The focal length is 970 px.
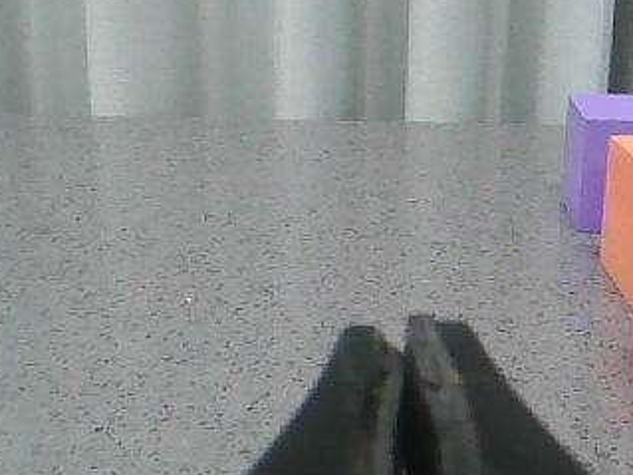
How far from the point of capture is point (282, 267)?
17.83 inches

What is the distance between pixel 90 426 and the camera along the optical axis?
1.085 feet

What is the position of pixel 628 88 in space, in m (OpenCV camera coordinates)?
(0.235, -0.112, 0.713)

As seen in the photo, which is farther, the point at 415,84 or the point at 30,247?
the point at 415,84

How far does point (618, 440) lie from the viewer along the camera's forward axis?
12.36 inches

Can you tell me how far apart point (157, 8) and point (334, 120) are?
0.496 ft

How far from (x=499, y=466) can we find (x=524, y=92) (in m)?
0.662

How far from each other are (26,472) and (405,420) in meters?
0.221

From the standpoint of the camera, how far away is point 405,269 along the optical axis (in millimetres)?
448

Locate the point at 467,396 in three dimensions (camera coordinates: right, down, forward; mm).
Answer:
(15, 16, 98)

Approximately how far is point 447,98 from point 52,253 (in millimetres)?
337

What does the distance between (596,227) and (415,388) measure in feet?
1.321

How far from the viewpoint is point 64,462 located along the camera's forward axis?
1.023ft

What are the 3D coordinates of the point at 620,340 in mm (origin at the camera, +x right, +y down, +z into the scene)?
(119, 41, 377)

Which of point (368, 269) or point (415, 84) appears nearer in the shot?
point (368, 269)

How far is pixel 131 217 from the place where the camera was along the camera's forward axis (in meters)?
0.519

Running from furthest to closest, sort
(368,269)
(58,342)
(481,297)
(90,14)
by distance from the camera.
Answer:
1. (90,14)
2. (368,269)
3. (481,297)
4. (58,342)

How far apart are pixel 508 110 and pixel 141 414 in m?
0.466

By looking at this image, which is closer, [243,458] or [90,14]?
[243,458]

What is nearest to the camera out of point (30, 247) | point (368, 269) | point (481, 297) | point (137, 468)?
point (137, 468)

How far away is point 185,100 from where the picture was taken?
29.32 inches

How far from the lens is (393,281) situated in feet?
1.431

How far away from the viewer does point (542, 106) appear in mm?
713
